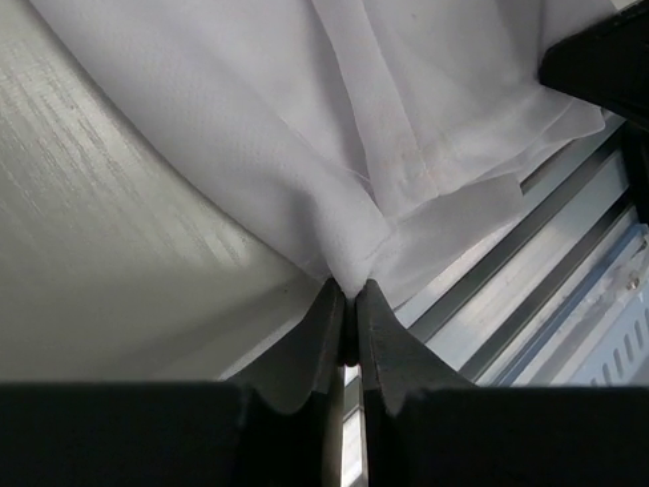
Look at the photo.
> What's the distance to the spot at (523,39) from the camera position? (in centimeters) Don't use digits.
nineteen centimetres
> Of the spot at (547,192) and the spot at (447,449), which one is farther from the camera?
the spot at (547,192)
> Please report the distance between the lens and the spot at (35,170). (in centimeters) Don't use digits.
eleven centimetres
